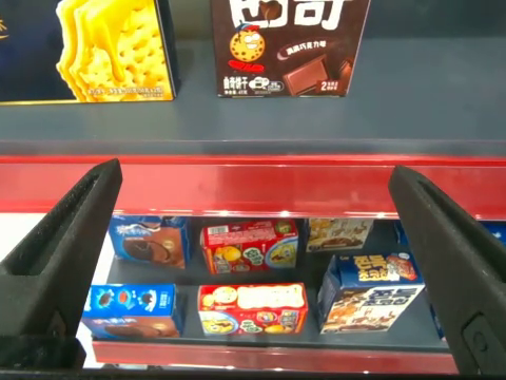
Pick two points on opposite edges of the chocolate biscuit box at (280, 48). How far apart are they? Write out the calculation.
Physical span ≈ 8.5 cm
Opposite edges: (214, 48), (357, 48)
Apparent span = 357 − 214 = 143 px
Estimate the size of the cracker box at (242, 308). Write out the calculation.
Physical span ≈ 13.8 cm
Opposite edges: (198, 310), (307, 307)
Apparent span = √((307 − 198)² + (310 − 307)²) = 109 px
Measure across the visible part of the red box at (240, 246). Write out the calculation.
Physical span ≈ 13.8 cm
Opposite edges: (203, 250), (297, 242)
Apparent span = √((297 − 203)² + (250 − 242)²) = 94 px
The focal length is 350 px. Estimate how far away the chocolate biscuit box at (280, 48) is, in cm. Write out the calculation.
Distance from the camera = focal length × physical span ÷ apparent span = 350 × 8.5 ÷ 143 = 20.8 cm
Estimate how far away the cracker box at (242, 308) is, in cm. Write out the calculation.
Distance from the camera = focal length × physical span ÷ apparent span = 350 × 13.8 ÷ 109 = 44.3 cm
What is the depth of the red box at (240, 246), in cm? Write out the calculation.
Distance from the camera = focal length × physical span ÷ apparent span = 350 × 13.8 ÷ 94 = 51.4 cm
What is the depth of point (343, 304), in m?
0.42
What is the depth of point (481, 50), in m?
0.26
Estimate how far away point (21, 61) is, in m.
0.21
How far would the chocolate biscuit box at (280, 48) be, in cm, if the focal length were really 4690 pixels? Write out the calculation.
Distance from the camera = focal length × physical span ÷ apparent span = 4690 × 8.5 ÷ 143 = 278.8 cm
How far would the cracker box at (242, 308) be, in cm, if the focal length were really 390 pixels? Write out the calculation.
Distance from the camera = focal length × physical span ÷ apparent span = 390 × 13.8 ÷ 109 = 49.4 cm
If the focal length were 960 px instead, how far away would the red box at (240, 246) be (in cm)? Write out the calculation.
Distance from the camera = focal length × physical span ÷ apparent span = 960 × 13.8 ÷ 94 = 140.9 cm
